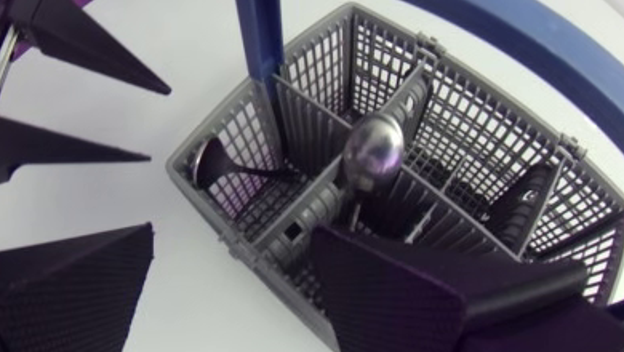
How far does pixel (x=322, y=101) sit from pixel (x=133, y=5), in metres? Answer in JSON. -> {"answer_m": 0.320}
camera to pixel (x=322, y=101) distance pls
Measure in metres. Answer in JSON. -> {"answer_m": 0.261}
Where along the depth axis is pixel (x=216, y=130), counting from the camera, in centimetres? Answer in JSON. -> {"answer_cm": 18.8}
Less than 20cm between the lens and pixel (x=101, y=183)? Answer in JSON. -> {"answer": false}
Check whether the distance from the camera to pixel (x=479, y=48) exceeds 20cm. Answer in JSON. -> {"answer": true}
